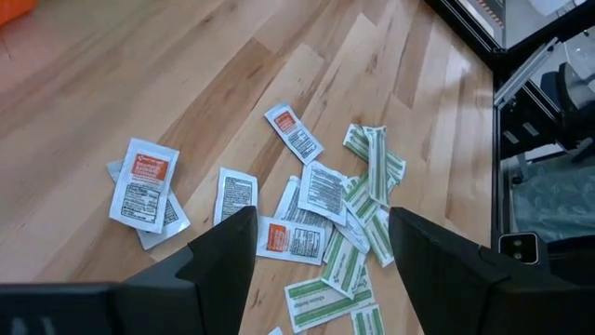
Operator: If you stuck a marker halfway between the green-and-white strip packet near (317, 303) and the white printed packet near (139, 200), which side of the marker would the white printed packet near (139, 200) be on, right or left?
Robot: left
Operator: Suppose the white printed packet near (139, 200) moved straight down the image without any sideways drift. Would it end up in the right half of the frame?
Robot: no
